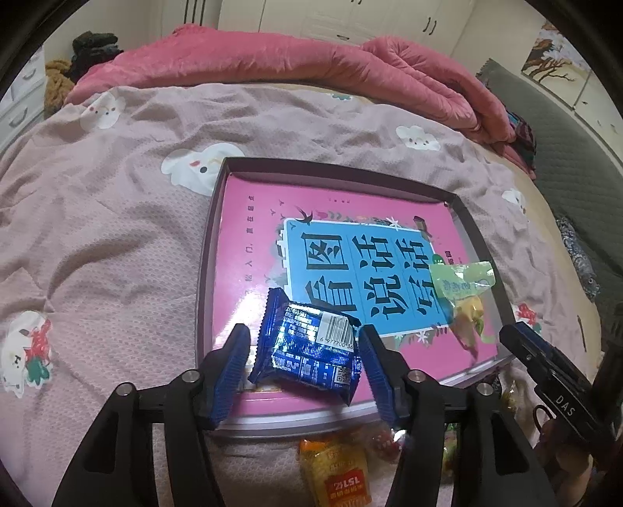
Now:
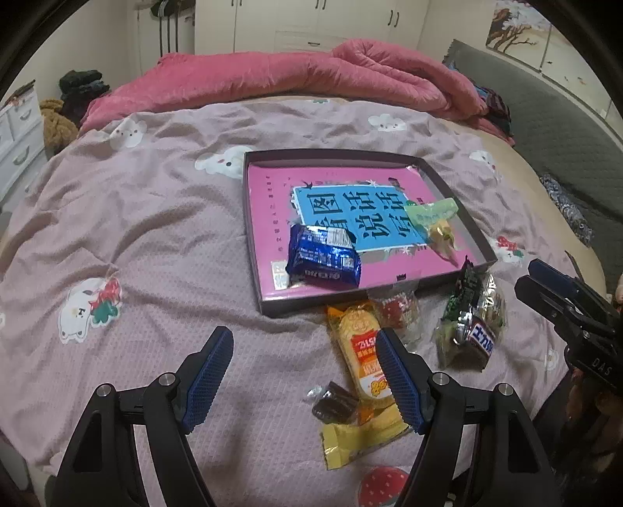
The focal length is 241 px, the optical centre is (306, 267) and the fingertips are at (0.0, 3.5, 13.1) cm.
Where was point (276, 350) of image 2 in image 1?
[227, 479]
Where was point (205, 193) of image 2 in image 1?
[158, 216]
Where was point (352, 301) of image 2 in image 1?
[336, 432]
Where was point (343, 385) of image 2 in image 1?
out of view
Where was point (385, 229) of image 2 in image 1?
[401, 302]
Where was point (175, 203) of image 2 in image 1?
[117, 228]
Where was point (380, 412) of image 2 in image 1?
out of view
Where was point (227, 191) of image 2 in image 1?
[188, 217]
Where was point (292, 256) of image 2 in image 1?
[262, 352]
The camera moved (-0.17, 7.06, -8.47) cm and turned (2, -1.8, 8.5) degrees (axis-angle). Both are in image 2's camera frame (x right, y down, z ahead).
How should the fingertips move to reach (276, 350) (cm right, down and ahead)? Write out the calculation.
In image 1: (227, 479)
Lens distortion: too large to triangulate
Depth ≈ 18.0 cm
Right of the camera ≈ -2.4 cm
Down from the camera ≈ 6.5 cm
From the fingertips = (right, down, depth) − fingertips = (-2.4, 6.5, 18.0) − (0.0, 3.5, 13.1) = (-2.4, 3.0, 4.9) cm
Would closing now pinch that exact spot? no
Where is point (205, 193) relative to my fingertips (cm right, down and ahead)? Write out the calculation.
In image 1: (158, 216)
Lens distortion: too large to triangulate
Depth ≈ 26.1 cm
Right of the camera ≈ -12.1 cm
Down from the camera ≈ -8.9 cm
From the fingertips = (right, down, depth) − fingertips = (-12.1, -8.9, 26.1) − (0.0, 3.5, 13.1) = (-12.1, -12.4, 13.0) cm
Would closing now pinch that exact spot? no
